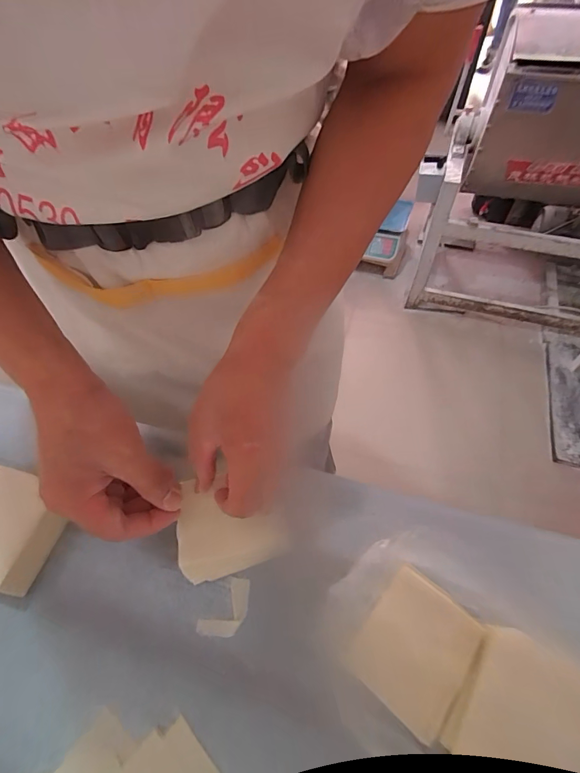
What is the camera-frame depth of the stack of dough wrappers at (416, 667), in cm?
29.9
